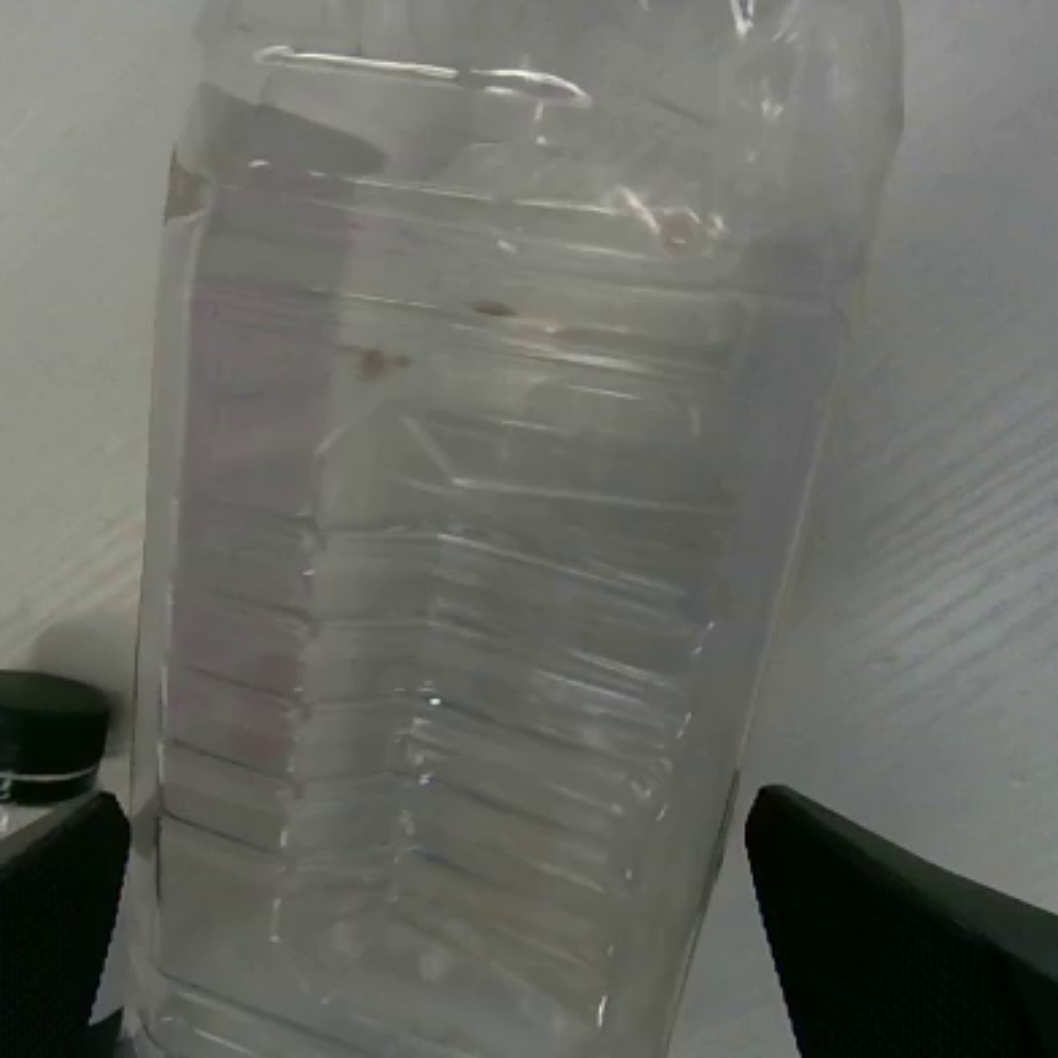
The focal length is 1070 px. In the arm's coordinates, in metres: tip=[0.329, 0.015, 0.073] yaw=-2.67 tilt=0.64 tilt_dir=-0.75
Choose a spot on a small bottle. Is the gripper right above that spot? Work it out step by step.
Small bottle: at (22, 735)
Spot straight below the gripper: (519, 672)
Gap right in the picture ≈ -0.090 m
Gap up in the picture ≈ -0.010 m
Picture right, in the arm's axes = (cos(yaw), sin(yaw)) = (cos(-2.67), sin(-2.67)) = (-0.891, -0.454)
Picture up, in the arm's axes = (-sin(yaw), cos(yaw)) = (0.454, -0.891)
Move = gap right × picture right + gap up × picture up = -0.090 × (-0.891, -0.454) + (-0.010) × (0.454, -0.891) = (0.076, 0.050) m
New position = tip + move = (0.329, 0.015) + (0.076, 0.050) = (0.405, 0.065) m
Length of the move = √(0.076² + 0.050²) = 0.091 m
Lined up (within 0.02 m)? 0.091 ≥ 0.02, so no
